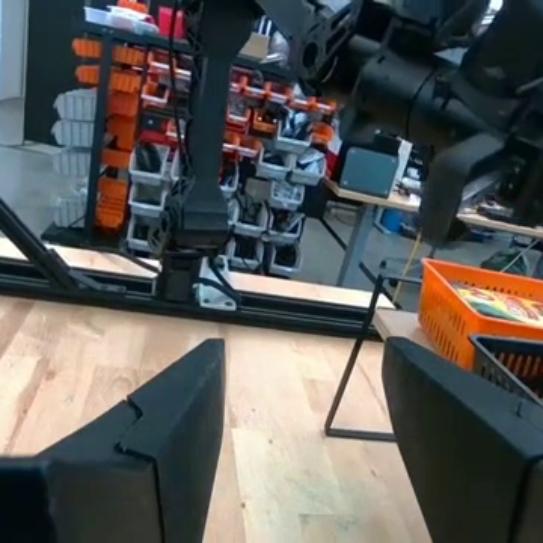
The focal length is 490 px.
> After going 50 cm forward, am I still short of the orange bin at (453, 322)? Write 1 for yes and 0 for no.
0
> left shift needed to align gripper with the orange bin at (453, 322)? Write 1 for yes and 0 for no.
0
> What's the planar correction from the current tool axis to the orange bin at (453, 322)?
13.4 cm right, then 10.3 cm down
